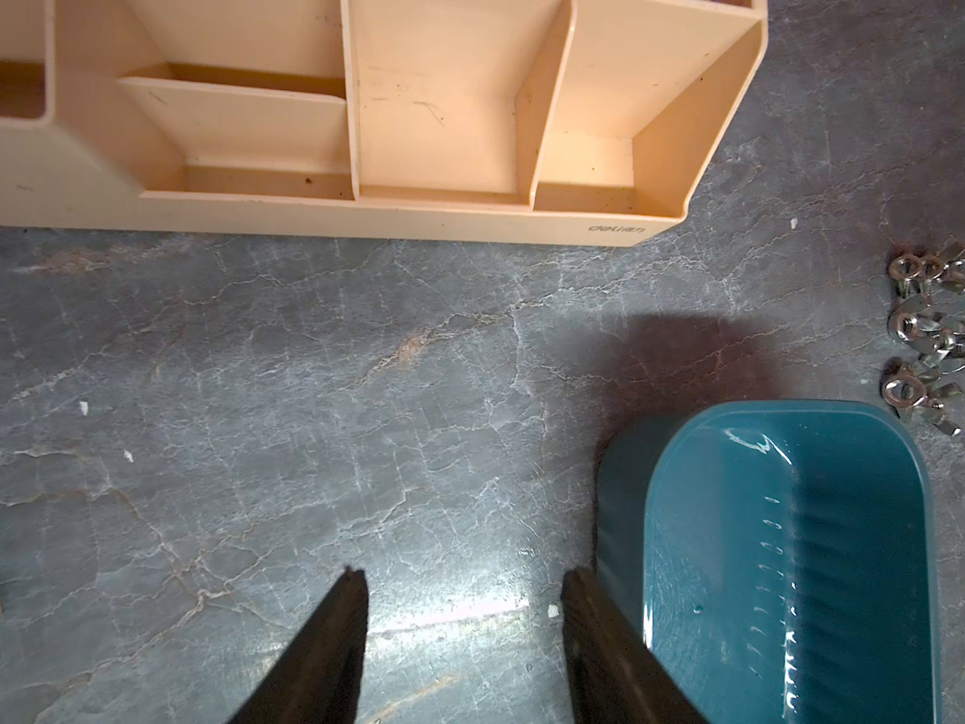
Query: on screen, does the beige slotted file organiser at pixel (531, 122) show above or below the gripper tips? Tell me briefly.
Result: The beige slotted file organiser at pixel (531, 122) appears above the gripper tips in the picture.
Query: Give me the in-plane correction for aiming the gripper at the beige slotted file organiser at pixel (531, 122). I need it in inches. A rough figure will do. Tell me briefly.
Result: 1 inch right and 4 inches up should do it.
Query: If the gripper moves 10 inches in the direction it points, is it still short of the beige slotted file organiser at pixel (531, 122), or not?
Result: no
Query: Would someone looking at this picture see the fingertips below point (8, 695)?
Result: No.
